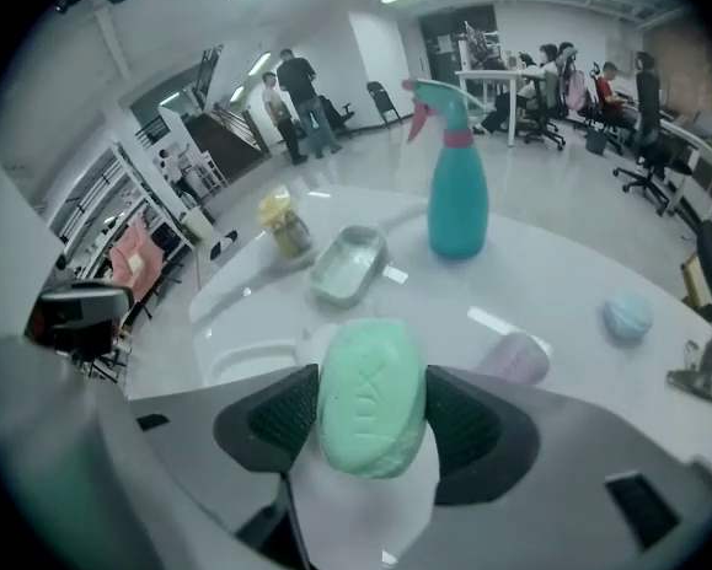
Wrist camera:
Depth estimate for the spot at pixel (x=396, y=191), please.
1233 millimetres
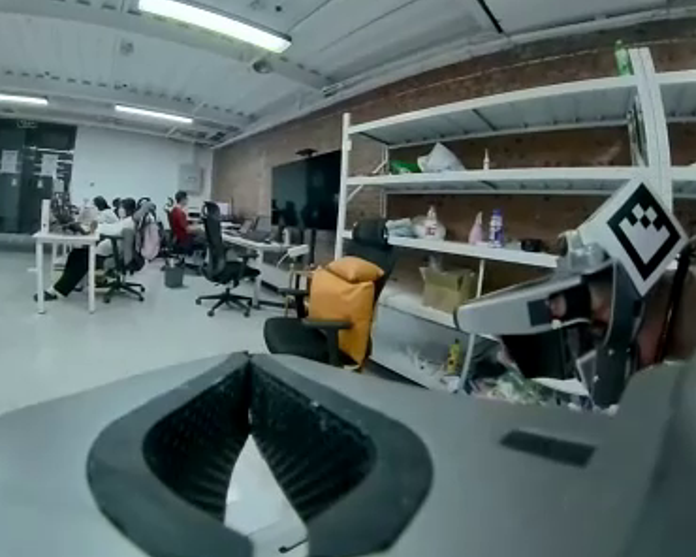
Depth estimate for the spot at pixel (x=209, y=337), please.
2260 millimetres
